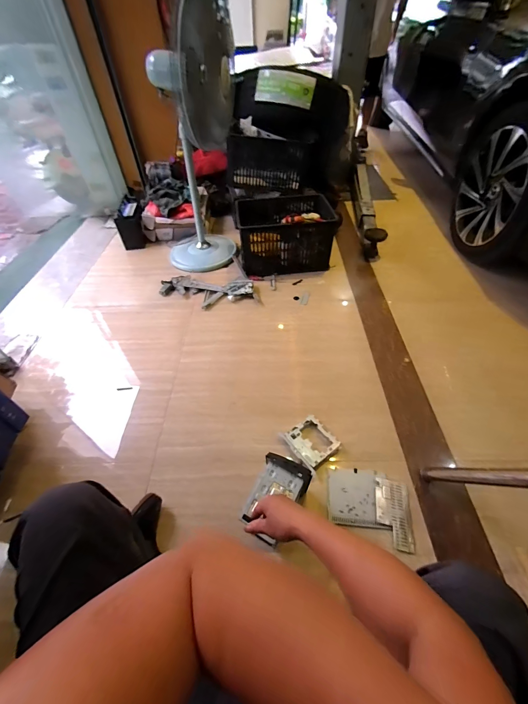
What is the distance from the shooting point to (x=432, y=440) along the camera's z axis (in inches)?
40.02

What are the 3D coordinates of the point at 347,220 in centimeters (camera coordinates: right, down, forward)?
(56.9, -89.5, 205.3)

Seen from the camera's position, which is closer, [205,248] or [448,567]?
[448,567]

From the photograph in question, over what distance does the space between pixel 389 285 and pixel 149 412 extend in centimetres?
144.1

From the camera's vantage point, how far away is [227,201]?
2304 millimetres

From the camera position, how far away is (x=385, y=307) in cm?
147.2

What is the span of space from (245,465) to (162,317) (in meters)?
0.850

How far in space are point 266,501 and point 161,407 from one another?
665mm

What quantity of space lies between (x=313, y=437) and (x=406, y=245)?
1.355 m

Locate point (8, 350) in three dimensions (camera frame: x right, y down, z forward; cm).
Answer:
(-112.9, -0.7, 133.1)

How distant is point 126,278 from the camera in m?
1.932

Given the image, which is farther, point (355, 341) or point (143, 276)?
point (143, 276)

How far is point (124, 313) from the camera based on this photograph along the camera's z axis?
4.742 ft

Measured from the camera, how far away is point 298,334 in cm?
141.7

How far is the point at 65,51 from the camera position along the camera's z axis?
1905mm

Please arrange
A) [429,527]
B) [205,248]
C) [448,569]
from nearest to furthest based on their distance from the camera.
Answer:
1. [448,569]
2. [429,527]
3. [205,248]

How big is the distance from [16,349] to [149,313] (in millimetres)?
584

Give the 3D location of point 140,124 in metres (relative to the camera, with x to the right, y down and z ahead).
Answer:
(-0.922, -1.699, 2.242)

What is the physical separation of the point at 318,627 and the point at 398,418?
1.005 m

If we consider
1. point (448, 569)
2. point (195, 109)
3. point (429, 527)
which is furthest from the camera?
point (195, 109)

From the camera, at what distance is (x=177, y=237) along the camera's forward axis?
2026 millimetres

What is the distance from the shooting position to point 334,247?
1.776 metres

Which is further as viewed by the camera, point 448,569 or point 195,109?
point 195,109
